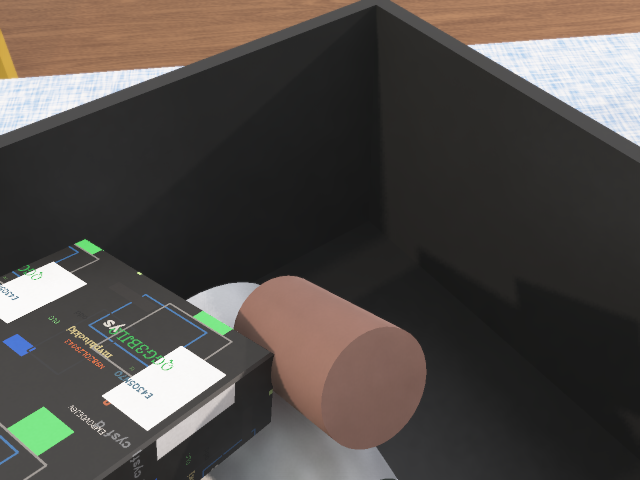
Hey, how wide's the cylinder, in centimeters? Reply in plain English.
Best guess: 3.2 cm.
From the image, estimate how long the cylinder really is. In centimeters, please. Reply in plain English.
around 5.8 cm
